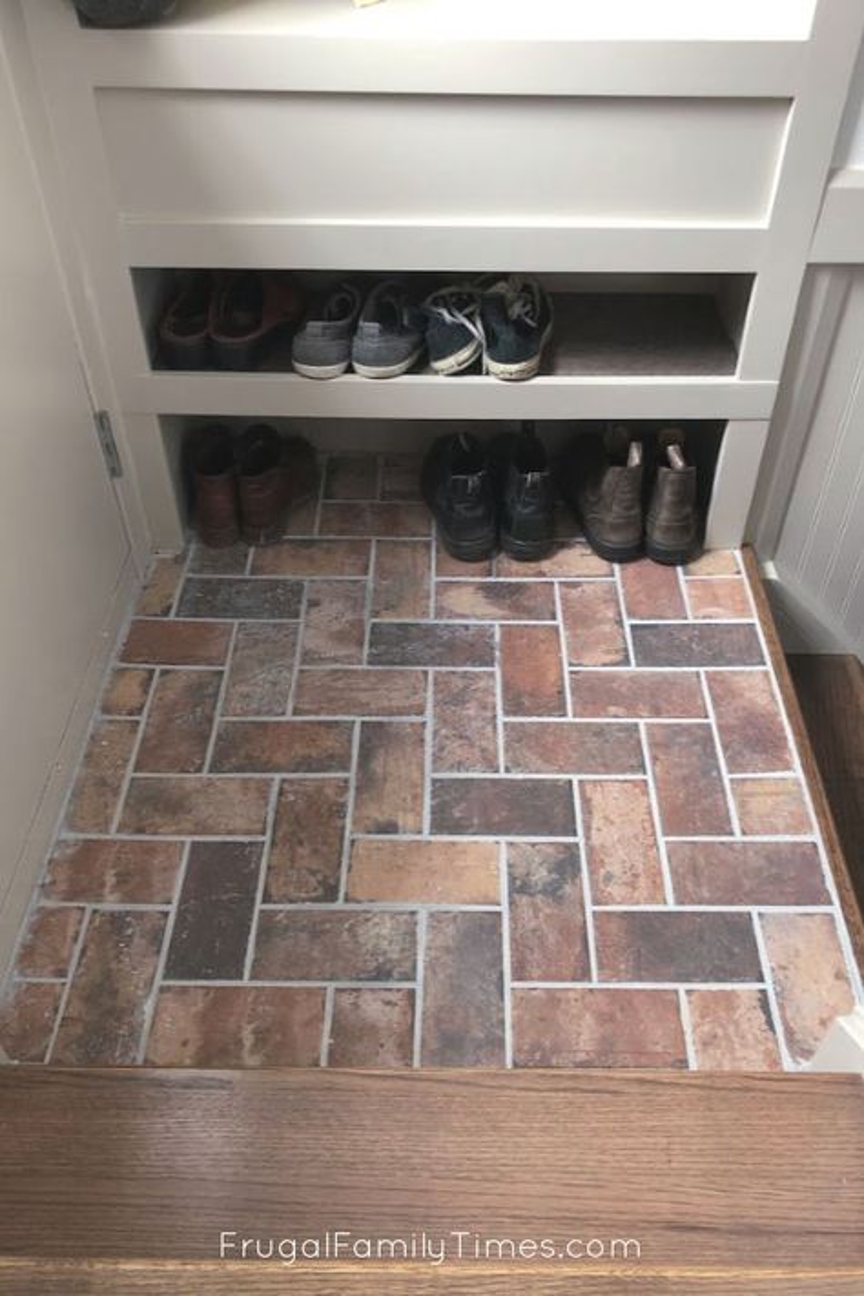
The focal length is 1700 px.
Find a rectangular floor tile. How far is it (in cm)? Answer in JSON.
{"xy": [237, 1027], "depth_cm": 223.5}
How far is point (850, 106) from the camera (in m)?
2.364
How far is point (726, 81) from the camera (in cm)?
233.0
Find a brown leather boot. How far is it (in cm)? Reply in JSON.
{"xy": [673, 505], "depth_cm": 273.3}
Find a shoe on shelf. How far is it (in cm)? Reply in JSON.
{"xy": [524, 494], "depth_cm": 275.7}
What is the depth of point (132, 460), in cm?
271.2
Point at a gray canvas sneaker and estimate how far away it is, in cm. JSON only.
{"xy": [387, 332], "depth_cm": 262.3}
